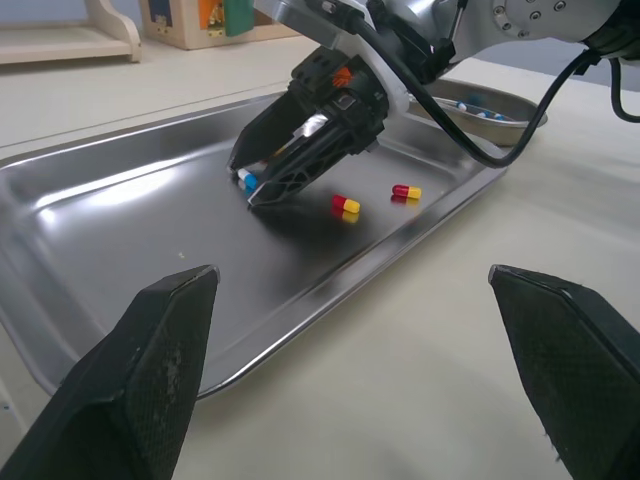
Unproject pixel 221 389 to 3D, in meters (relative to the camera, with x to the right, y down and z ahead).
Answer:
(-0.032, 0.046, 0.122)

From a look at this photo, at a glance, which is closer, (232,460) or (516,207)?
(232,460)

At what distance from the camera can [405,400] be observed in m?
0.14

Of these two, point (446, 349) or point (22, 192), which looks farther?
point (22, 192)

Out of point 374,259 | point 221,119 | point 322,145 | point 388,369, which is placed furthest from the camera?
point 221,119

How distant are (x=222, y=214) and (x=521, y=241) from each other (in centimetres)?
17.3

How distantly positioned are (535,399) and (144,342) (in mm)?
79

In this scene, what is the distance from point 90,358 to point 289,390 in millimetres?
90

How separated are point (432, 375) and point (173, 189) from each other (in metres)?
0.19

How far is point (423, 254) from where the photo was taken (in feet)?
0.68

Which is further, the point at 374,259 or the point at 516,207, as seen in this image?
the point at 516,207

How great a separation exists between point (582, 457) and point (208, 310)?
8.0 cm

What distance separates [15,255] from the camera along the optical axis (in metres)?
0.18

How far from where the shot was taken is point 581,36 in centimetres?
22.9

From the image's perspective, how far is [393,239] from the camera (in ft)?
0.63

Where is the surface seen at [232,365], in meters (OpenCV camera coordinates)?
(-0.030, 0.040, 0.126)

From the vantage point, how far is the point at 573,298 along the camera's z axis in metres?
0.07

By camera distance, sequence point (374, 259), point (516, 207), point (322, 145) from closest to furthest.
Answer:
1. point (374, 259)
2. point (322, 145)
3. point (516, 207)

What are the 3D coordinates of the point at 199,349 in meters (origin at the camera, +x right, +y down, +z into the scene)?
(-0.028, 0.024, 0.086)

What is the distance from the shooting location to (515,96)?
401mm

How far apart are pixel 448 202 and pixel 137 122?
0.27 m

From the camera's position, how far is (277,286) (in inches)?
7.23

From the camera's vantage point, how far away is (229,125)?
0.32m
